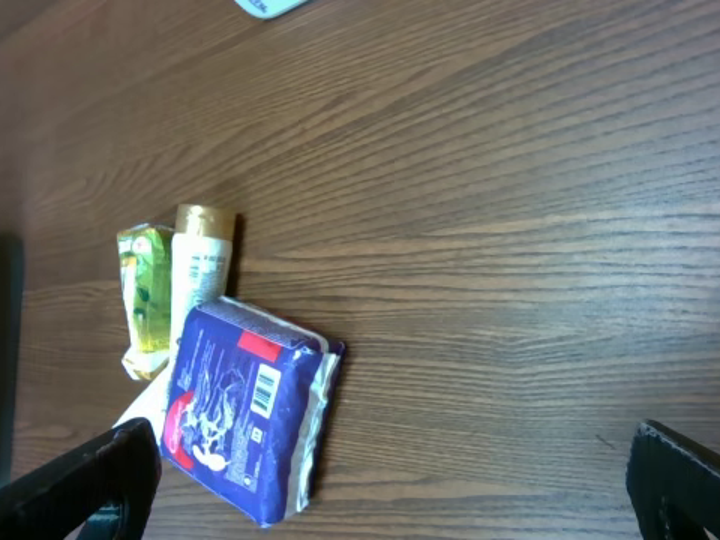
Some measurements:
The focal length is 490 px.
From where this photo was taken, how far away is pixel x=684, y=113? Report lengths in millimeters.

254 millimeters

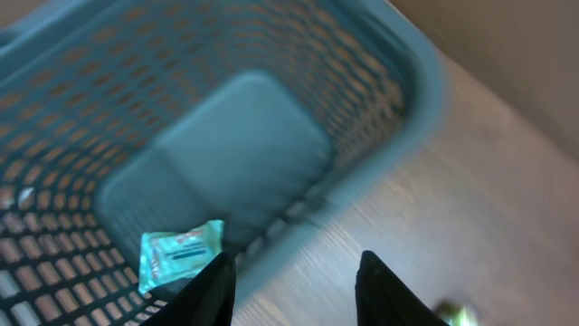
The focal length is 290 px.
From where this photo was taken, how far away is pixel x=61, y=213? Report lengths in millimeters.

384 millimeters

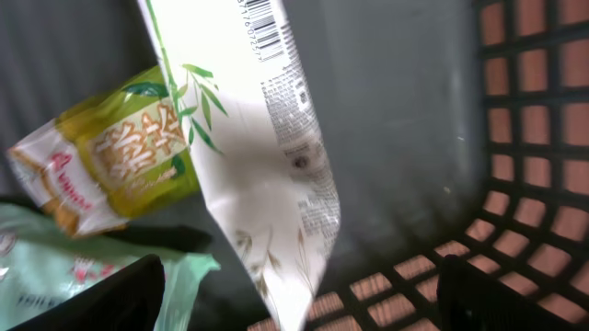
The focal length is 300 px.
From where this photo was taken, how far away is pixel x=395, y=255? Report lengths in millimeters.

224 millimeters

